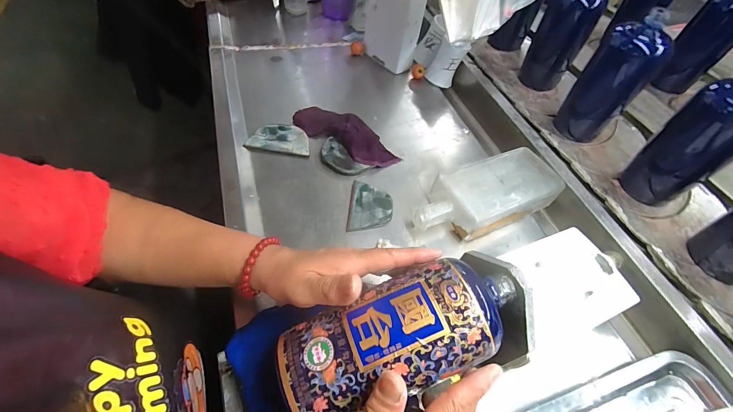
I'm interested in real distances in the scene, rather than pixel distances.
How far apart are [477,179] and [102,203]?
42.4 centimetres

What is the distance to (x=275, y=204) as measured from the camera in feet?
1.46

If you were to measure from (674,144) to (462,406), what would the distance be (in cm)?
46.2

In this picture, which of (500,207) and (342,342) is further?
(500,207)

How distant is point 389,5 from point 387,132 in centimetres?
24.8

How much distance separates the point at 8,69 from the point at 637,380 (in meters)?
2.17

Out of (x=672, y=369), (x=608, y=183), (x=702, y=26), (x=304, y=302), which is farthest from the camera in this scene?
(x=702, y=26)

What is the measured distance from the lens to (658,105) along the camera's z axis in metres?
0.62

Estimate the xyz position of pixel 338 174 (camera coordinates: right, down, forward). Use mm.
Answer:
(-42, -46, 484)

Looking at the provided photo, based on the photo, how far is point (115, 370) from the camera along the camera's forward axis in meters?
0.21

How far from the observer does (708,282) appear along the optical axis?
41.3 cm

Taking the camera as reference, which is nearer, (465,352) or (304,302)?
(465,352)

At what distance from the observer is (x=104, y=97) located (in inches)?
50.46

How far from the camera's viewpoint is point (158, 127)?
1.34 metres

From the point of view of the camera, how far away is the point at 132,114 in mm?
1306

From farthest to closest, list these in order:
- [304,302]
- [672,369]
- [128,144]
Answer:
[128,144]
[672,369]
[304,302]

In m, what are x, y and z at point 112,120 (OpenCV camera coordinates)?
(-1.019, -0.344, 1.313)

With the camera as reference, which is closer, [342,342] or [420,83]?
[342,342]

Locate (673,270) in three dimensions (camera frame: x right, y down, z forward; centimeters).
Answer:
(38.6, 8.1, 41.0)

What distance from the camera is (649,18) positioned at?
0.43m

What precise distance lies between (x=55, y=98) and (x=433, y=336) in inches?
67.73

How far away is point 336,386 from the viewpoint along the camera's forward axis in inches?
8.71

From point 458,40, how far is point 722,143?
0.35 meters
